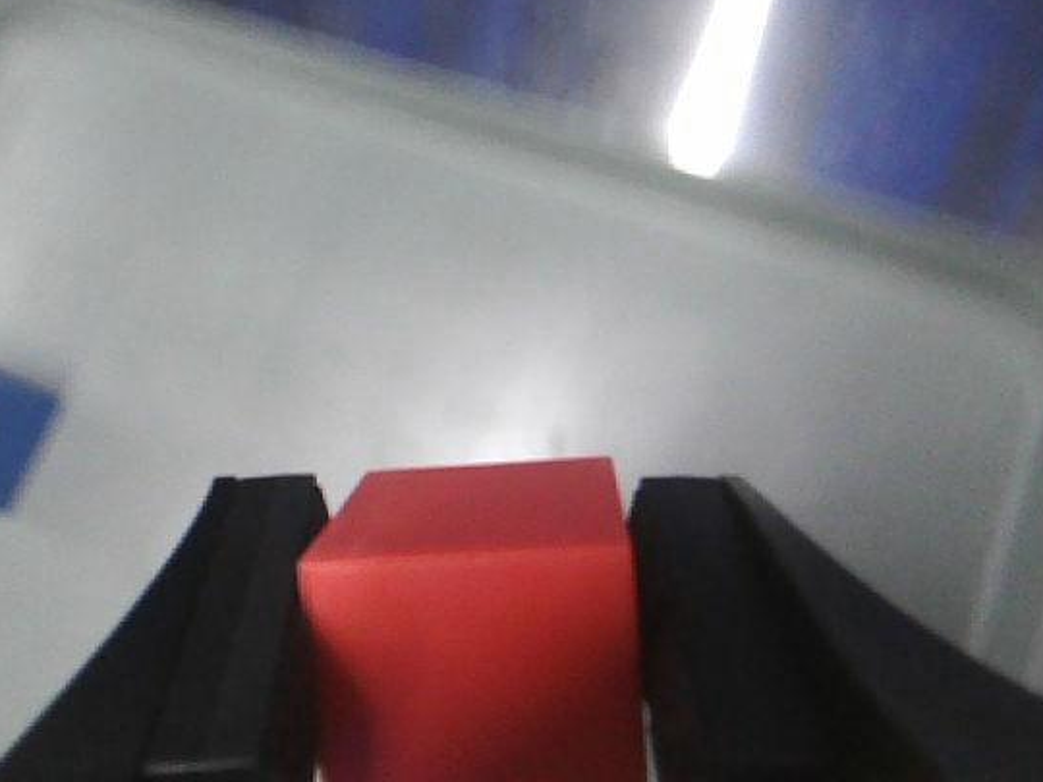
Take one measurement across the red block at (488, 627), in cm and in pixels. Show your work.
Real span: about 3.2 cm
Edge pixels: (315, 638), (633, 619)
Span in pixels = sqrt((633 - 315)^2 + (638 - 619)^2) = 319 px
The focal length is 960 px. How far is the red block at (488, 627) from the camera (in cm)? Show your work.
Distance = focal length * real span / span in pixels = 960 * 3.2 / 319 = 9.6 cm
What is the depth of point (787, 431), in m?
0.24
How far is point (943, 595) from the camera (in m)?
0.23
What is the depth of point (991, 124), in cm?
25.0
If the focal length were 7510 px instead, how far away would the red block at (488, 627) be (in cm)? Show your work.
Distance = focal length * real span / span in pixels = 7510 * 3.2 / 319 = 75.3 cm
